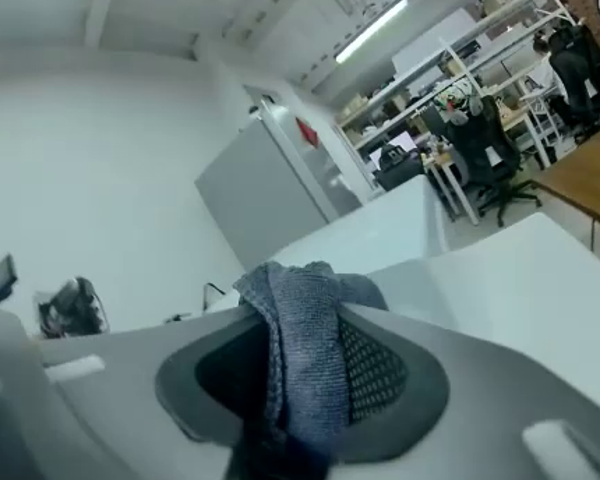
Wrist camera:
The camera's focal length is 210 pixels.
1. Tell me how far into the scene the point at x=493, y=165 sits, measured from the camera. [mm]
Maybe 1127 mm.
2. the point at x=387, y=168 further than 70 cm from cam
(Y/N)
Y.
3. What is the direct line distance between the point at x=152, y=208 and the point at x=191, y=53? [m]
Straight line: 1.533 m.
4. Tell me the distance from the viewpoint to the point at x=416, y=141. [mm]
The depth is 2186 mm.
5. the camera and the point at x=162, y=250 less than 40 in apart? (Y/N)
Y.
